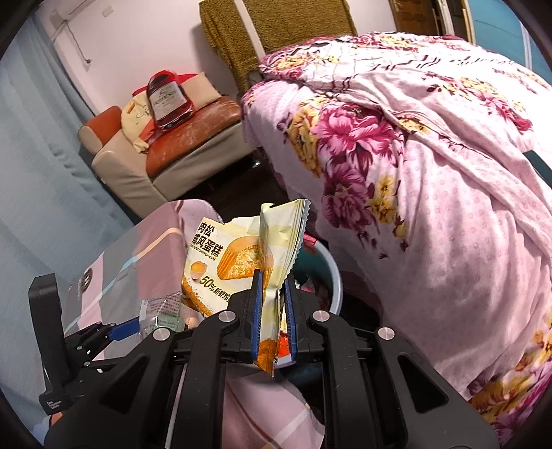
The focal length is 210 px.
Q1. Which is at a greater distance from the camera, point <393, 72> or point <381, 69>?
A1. point <381, 69>

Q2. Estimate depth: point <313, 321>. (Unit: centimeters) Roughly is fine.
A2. 7

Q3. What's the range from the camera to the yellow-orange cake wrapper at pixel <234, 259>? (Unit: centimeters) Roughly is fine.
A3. 16

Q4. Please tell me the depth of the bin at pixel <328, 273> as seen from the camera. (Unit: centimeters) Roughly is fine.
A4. 31

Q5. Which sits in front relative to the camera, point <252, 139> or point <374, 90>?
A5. point <374, 90>

